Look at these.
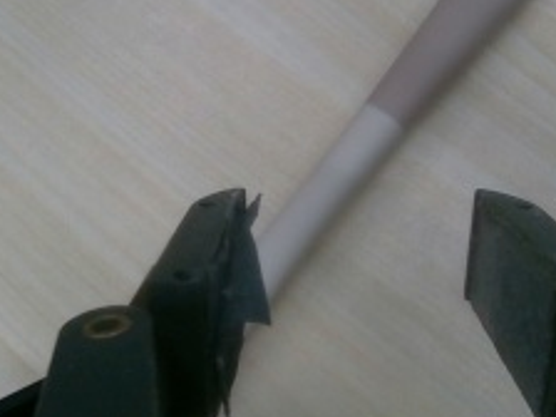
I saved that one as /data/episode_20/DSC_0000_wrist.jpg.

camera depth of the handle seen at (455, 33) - 164 mm
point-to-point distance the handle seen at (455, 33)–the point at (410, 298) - 83 mm
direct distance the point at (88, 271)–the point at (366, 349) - 86 mm
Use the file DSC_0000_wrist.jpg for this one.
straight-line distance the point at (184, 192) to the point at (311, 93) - 51 mm
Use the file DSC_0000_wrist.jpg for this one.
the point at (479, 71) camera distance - 166 mm
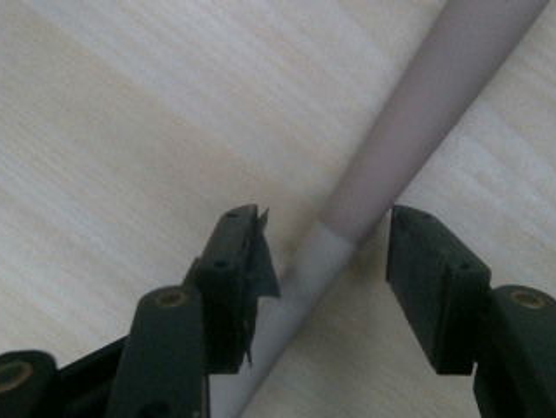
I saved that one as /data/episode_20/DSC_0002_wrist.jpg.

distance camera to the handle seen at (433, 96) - 97 mm
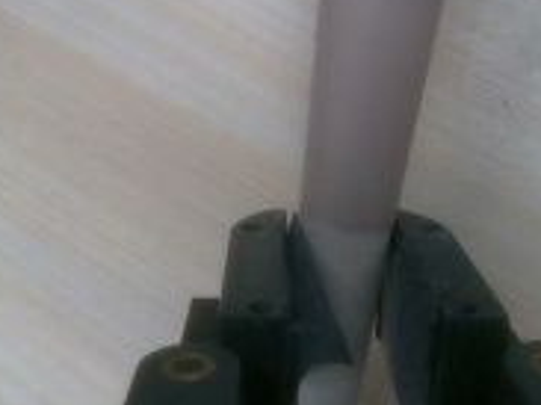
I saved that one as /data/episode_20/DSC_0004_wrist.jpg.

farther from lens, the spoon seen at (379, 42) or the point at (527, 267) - the point at (527, 267)
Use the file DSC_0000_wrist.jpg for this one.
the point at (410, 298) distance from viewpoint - 155 mm
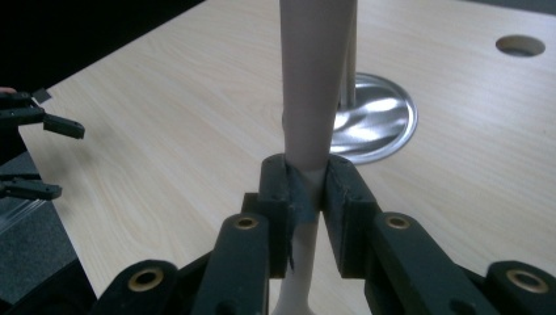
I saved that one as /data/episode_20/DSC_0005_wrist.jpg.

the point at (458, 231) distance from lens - 224 mm
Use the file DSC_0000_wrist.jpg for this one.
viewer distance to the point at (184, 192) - 169 mm
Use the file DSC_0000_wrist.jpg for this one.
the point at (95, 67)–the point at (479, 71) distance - 125 mm
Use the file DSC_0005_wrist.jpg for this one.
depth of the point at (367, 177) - 268 mm
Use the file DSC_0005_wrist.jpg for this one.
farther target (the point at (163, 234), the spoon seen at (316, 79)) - the point at (163, 234)
